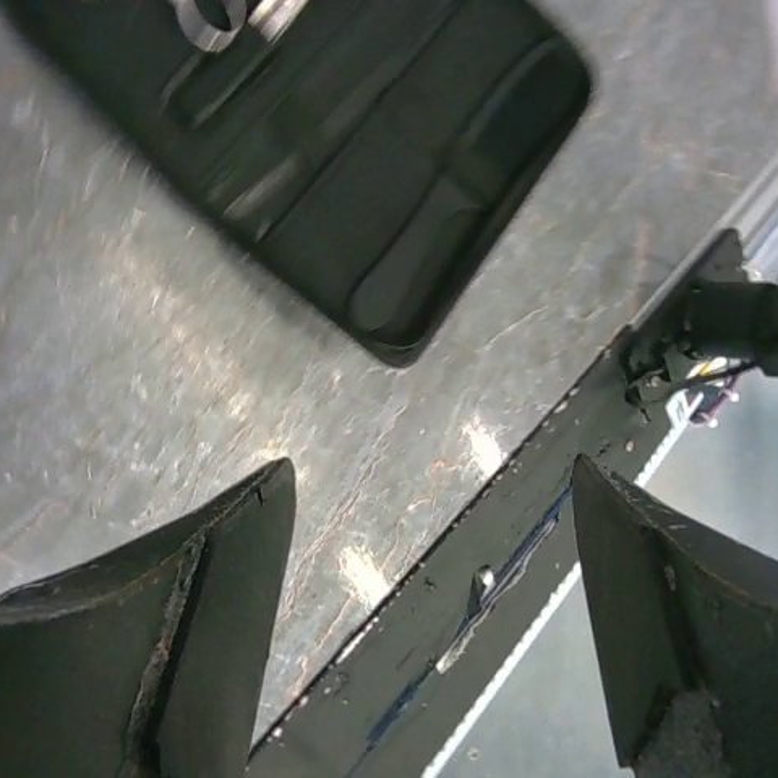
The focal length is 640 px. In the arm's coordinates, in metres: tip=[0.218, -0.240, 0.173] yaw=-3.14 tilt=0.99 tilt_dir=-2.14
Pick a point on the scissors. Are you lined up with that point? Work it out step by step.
Scissors: pixel (271, 28)
Spot straight below the gripper: (195, 406)
Error right in the picture: about 0.032 m
Error up in the picture: about 0.161 m
Picture right, in the arm's axes = (cos(yaw), sin(yaw)) = (cos(-3.14), sin(-3.14)) = (-1.000, -0.002)
Picture up, in the arm's axes = (-sin(yaw), cos(yaw)) = (0.002, -1.000)
Move = error right * picture right + error up * picture up = 0.032 * (-1.000, -0.002) + 0.161 * (0.002, -1.000) = (-0.032, -0.161) m
New position = tip + move = (0.218, -0.240) + (-0.032, -0.161) = (0.186, -0.401) m
Length of the move = sqrt((-0.032)^2 + (-0.161)^2) = 0.164 m
Lined up (within 0.02 m)? 0.164 >= 0.02, so no
